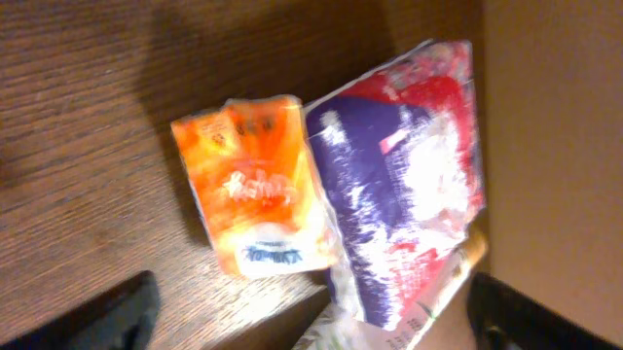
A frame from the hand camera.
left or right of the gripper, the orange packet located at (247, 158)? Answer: left
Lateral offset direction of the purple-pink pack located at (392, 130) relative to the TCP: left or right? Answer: right
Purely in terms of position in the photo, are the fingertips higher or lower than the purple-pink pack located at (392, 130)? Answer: lower
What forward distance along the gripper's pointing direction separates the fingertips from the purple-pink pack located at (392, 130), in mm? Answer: ~72 millimeters
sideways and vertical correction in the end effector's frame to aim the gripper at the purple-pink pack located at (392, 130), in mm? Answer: right 39 millimeters, then up 28 millimeters
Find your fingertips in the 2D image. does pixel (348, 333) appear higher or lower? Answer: lower
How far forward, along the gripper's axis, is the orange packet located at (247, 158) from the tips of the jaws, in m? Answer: ~0.05 meters
